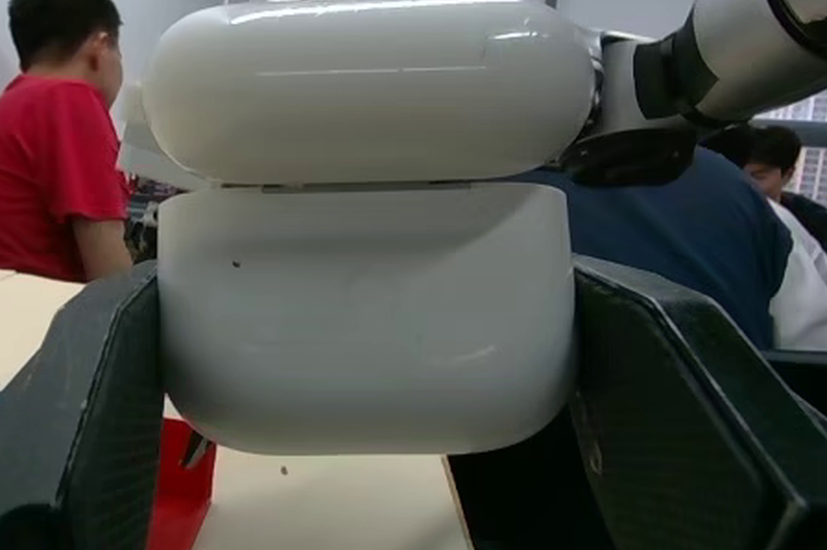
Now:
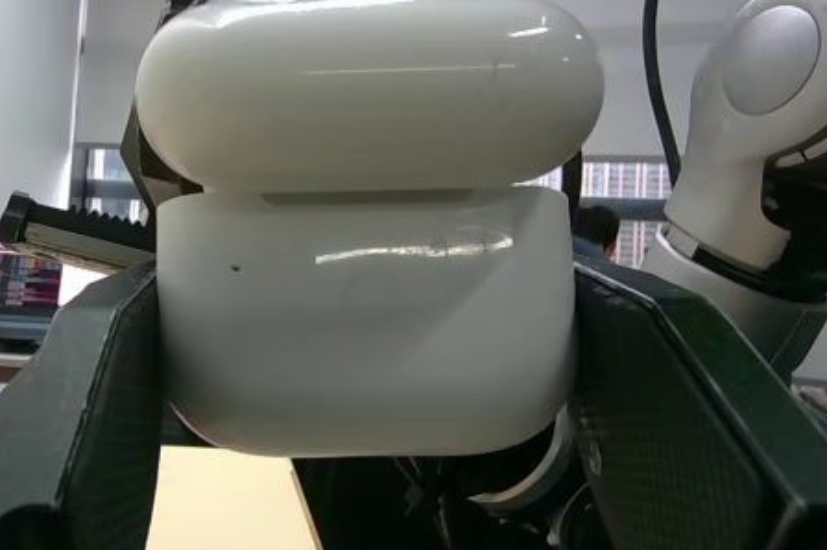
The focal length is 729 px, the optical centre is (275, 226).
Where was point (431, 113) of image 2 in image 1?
moved
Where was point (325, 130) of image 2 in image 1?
moved
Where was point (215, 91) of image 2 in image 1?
moved
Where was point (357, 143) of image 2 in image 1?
moved
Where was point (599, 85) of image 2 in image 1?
on the gripper
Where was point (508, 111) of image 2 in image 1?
moved
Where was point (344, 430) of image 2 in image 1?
on the gripper
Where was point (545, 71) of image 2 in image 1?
on the gripper
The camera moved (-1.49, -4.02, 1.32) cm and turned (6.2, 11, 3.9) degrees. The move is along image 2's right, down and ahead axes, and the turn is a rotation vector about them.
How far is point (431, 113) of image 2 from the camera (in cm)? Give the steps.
Match in image 1: it moved, so can't triangulate
Estimated depth ≈ 7.7 cm
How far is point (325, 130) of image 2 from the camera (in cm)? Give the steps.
Match in image 1: it moved, so can't triangulate
Estimated depth ≈ 7.8 cm
